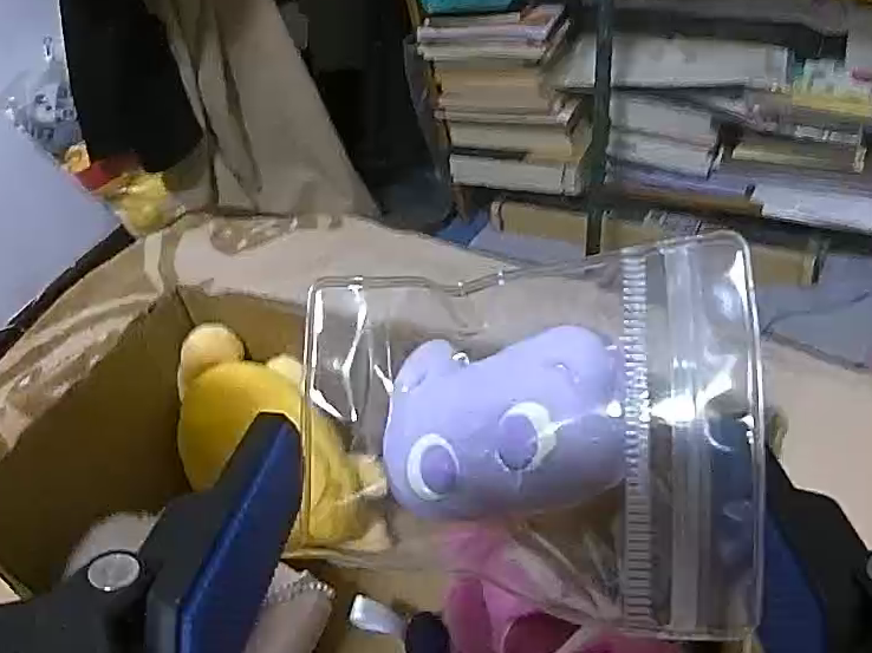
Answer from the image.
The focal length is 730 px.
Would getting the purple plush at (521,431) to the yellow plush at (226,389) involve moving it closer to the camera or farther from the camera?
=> Farther
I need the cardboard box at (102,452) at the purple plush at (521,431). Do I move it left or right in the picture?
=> Right
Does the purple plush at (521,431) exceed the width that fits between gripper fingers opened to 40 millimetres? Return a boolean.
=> False
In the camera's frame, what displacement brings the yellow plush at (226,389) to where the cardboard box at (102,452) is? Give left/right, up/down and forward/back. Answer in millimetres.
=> Left 55 millimetres, down 28 millimetres, back 10 millimetres
